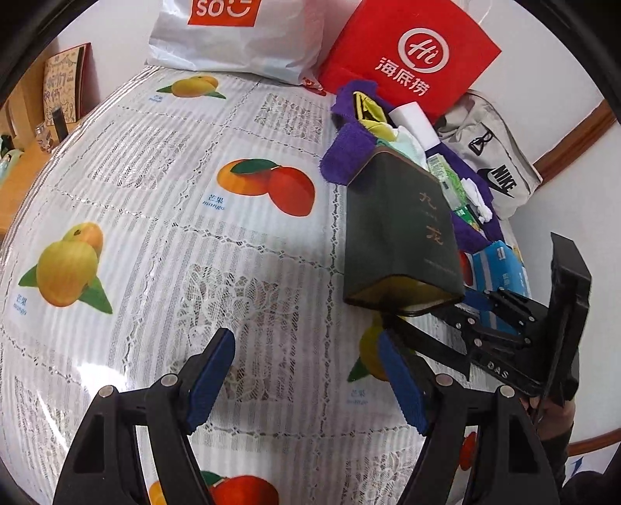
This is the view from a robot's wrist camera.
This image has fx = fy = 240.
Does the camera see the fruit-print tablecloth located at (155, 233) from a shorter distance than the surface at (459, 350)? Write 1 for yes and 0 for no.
1
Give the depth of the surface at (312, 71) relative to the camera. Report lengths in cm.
approx. 28.9 cm
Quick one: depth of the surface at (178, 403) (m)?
approx. 0.063 m
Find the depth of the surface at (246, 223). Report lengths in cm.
approx. 16.6 cm
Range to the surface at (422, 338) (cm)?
approx. 19.1 cm
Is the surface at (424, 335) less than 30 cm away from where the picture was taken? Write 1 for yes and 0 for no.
1
